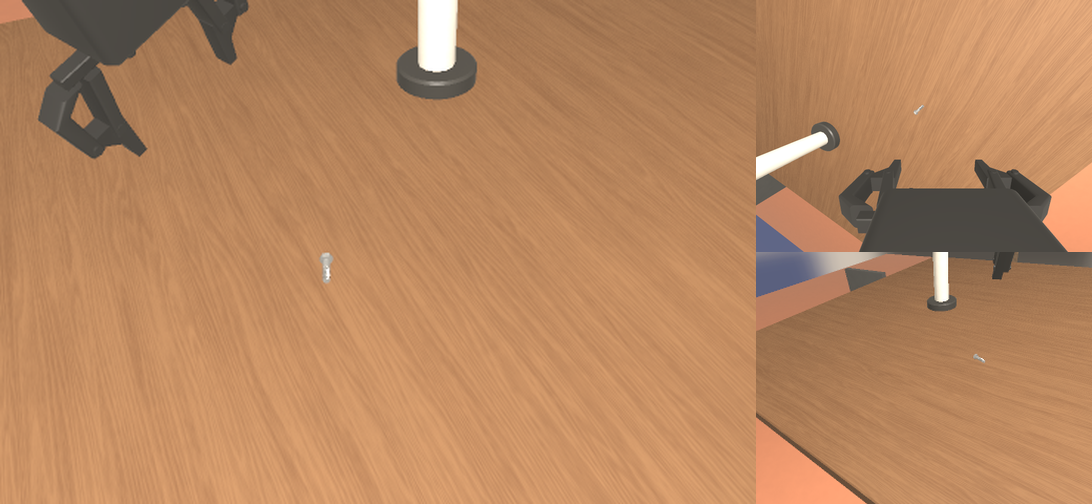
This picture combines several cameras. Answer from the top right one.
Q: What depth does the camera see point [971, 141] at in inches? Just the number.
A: 13.2
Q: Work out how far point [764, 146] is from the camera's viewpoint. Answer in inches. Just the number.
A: 23.8
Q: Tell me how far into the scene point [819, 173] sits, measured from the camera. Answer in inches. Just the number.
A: 21.7
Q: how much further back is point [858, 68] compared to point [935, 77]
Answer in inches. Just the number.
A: 1.9
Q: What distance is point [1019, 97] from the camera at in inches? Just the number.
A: 11.1
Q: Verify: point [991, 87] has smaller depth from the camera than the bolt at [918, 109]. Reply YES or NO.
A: YES
